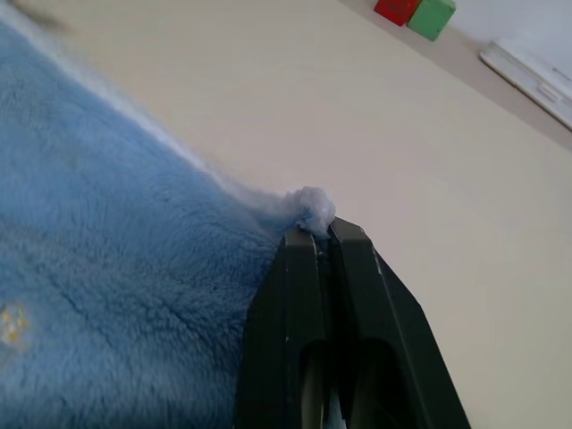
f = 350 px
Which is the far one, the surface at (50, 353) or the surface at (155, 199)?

the surface at (155, 199)

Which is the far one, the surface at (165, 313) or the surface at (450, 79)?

the surface at (450, 79)

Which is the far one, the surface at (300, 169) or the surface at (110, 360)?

the surface at (300, 169)

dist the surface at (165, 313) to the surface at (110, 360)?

1.5 centimetres

